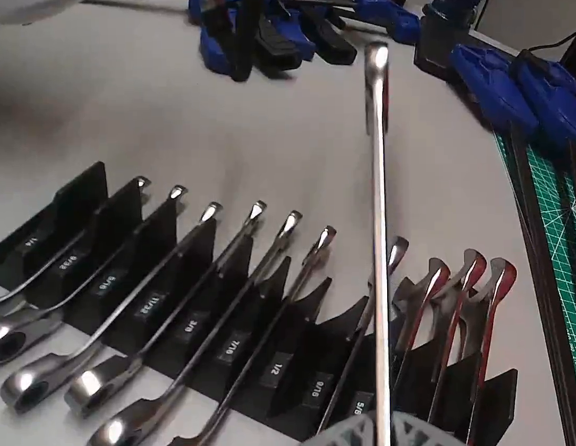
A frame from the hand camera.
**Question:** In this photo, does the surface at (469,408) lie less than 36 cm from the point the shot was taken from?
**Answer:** Yes

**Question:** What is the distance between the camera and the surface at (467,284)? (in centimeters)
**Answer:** 25.1 cm.

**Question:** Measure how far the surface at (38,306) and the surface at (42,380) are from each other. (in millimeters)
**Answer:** Roughly 39 mm in a straight line.

